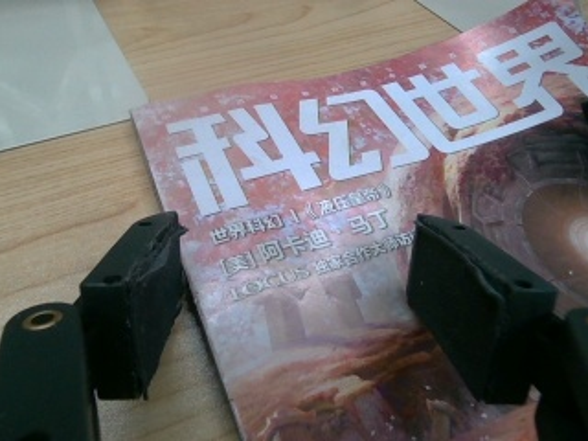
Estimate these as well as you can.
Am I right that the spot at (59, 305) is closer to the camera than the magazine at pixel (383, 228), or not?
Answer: yep
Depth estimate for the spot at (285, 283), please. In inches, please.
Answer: The spot at (285, 283) sits about 4.3 in away.
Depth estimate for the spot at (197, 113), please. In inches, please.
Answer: Approximately 5.5 in.
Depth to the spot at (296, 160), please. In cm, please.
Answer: Depth: 13.3 cm.
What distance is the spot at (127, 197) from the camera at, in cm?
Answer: I'd estimate 11.9 cm.
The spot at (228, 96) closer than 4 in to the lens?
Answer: nope
